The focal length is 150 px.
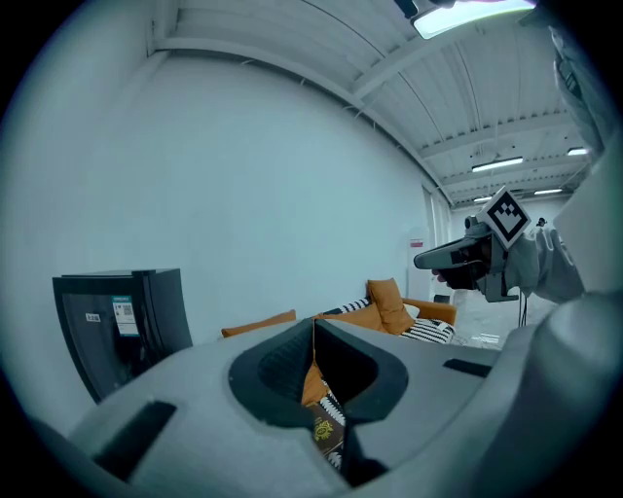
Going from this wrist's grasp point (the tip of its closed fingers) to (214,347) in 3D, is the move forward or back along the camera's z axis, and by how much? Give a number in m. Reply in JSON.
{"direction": "back", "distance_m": 0.050}

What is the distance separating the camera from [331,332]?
0.286 feet

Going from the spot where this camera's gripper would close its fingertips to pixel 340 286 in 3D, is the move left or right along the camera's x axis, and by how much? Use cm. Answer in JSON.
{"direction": "right", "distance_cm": 20.4}

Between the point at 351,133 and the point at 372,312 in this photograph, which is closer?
the point at 372,312

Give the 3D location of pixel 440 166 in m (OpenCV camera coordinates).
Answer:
(2.997, -1.898, 2.531)

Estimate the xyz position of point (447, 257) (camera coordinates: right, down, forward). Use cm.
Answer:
(19.2, 1.4, 16.6)

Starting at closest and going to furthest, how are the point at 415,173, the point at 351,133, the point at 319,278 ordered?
the point at 319,278 < the point at 351,133 < the point at 415,173

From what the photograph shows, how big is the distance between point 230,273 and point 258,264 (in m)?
0.159

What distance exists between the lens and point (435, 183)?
322.0 centimetres

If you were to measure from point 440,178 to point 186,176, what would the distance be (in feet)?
16.601

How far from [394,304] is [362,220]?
0.817 metres

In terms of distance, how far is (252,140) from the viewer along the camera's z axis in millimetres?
783

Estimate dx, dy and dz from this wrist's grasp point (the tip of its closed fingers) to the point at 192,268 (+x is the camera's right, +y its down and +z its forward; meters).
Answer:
(-0.594, 0.051, 0.486)

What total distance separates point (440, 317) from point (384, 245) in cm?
89.9

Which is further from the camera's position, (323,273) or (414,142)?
(414,142)

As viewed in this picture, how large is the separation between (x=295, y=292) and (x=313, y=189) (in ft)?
2.372

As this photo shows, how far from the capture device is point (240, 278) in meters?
0.726

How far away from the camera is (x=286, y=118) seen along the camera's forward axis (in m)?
0.921

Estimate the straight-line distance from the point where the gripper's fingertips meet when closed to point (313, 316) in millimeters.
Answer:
904

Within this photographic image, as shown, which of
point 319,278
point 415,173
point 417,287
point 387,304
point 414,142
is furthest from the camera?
point 415,173

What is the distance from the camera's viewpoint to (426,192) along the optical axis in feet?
10.635

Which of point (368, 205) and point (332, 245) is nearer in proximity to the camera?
point (332, 245)

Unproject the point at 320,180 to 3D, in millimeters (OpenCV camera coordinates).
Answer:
(62, -510, 1055)

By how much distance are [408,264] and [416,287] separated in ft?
1.057

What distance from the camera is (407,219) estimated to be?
1.868 meters

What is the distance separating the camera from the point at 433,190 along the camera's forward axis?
326.5 centimetres

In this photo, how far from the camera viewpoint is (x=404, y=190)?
191.4 centimetres
